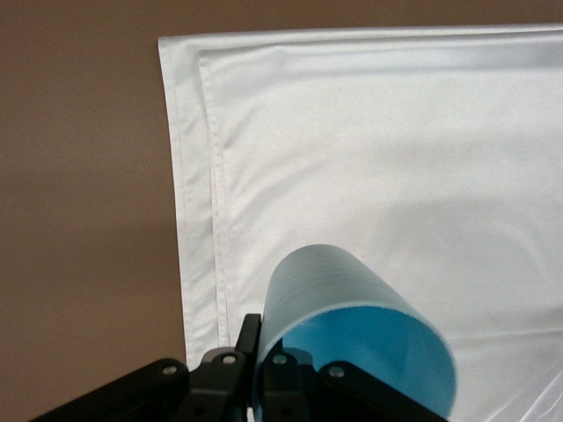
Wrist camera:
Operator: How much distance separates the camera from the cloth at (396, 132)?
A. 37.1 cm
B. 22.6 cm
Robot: A
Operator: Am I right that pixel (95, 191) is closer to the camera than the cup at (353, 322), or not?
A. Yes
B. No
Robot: B
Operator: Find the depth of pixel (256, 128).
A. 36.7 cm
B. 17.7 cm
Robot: A
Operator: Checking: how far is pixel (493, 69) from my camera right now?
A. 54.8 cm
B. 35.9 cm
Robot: B
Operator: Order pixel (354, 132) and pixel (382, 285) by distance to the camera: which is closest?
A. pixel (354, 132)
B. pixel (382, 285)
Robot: B
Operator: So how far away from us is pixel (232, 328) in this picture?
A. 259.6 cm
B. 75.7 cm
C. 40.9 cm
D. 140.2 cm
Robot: C
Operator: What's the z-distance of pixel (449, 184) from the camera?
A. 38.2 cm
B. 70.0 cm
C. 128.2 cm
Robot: A
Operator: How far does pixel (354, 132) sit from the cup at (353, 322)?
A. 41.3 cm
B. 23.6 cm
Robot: B
